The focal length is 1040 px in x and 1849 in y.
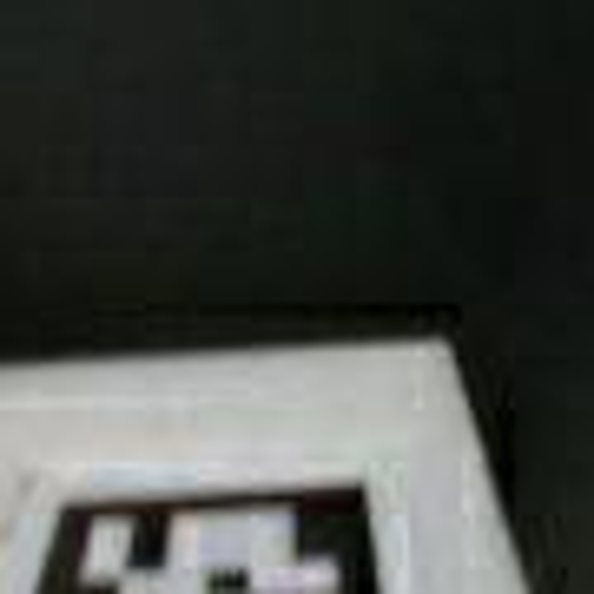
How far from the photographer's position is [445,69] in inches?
3.64

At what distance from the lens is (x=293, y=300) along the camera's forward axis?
95mm

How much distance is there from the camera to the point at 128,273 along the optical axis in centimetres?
9.4

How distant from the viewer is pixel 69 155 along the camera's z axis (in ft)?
0.302

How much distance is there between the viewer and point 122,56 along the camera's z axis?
9.1cm

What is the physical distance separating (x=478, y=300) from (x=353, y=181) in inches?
0.52

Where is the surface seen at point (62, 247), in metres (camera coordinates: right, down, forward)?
(-0.021, -0.002, 0.093)

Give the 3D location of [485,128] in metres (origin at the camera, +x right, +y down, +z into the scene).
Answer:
(0.017, -0.008, 0.093)

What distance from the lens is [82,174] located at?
92 mm

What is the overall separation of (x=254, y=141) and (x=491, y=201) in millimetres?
22

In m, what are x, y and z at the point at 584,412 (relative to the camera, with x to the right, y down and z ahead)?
(0.027, 0.006, 0.097)

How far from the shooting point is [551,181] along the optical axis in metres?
0.094

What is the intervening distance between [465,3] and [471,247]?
12 mm

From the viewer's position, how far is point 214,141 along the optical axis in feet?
0.303

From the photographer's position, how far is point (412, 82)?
92 millimetres

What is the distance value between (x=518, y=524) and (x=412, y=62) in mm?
27
